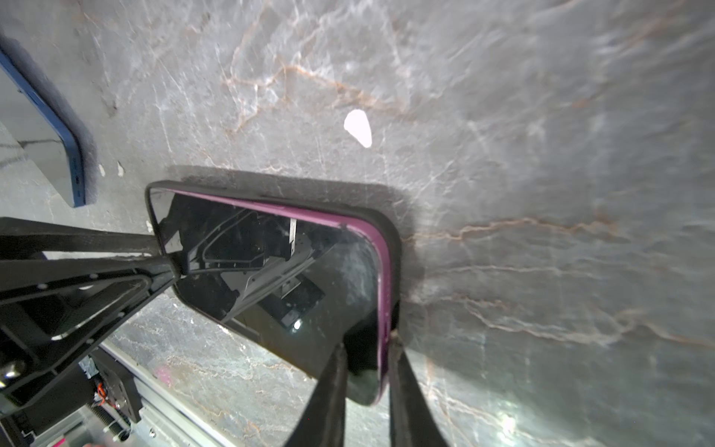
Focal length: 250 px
Question: Guess how far the phone case seen at (393, 239) is from the lens. Answer in millimetres. Tell me briefly.
Answer: Somewhere near 88 millimeters.

Question: Okay, point (446, 98) versus point (143, 433): which one's closer to the camera? Tell me briefly.
Answer: Going with point (446, 98).

Question: In this picture, how far from the camera is point (323, 238) in millimetres? Tell me briefly.
Answer: Close to 89 millimeters.

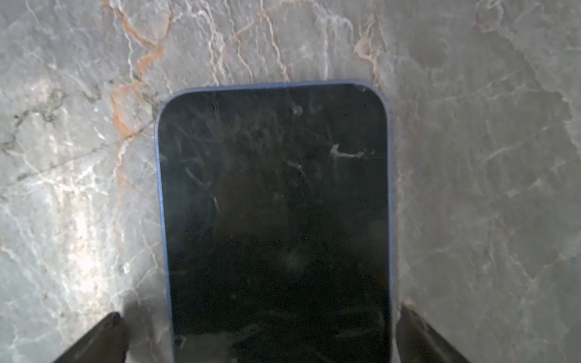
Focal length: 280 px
Question: Guess how far the blue-edged phone seen at (275, 230) is from the lens. Answer in millimetres. Tell me briefly.
Answer: Somewhere near 92 millimeters.

Question: Okay, point (246, 244) versus point (494, 221): which one's closer to the camera? Tell me briefly.
Answer: Going with point (246, 244).

Question: In this picture, how far from the camera is point (181, 267) in millimetres? Tell me briefly.
Answer: Close to 87 millimeters.

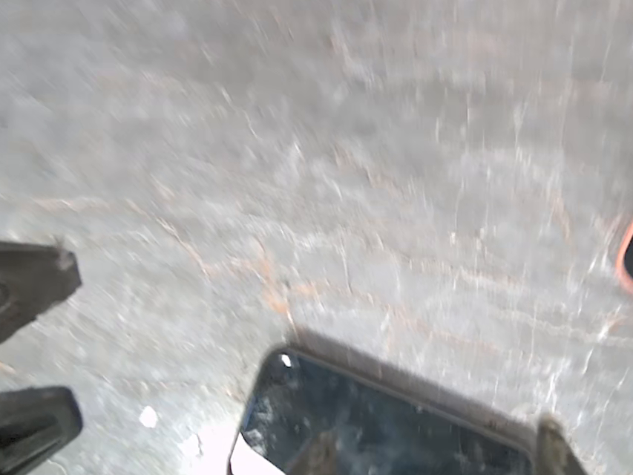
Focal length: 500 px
Question: Guess how far point (7, 328) is from the lens. Answer in millimetres. Tell me briefly.
Answer: Somewhere near 155 millimeters.

Question: Okay, point (543, 237) versus point (274, 248): which one's closer to the camera? Tell me briefly.
Answer: Going with point (543, 237).

Question: In this picture, how far from the camera is point (518, 357) in millimetres? Tell me briefly.
Answer: Close to 251 millimeters.

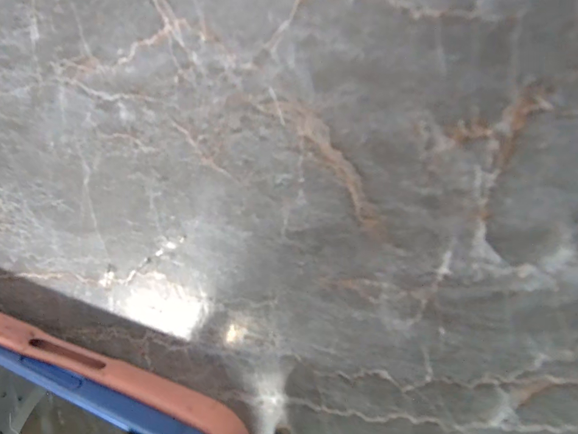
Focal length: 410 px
Question: Guess how far point (118, 319) is from the lens. Answer in millimetres. Tell me briefly.
Answer: Somewhere near 100 millimeters.

Question: Okay, point (265, 410) versus point (206, 34): which one's closer to the camera? Tell me briefly.
Answer: Going with point (206, 34).

Question: In this picture, how far from the camera is point (419, 7) in millimetres? Tell me briefly.
Answer: Close to 73 millimeters.

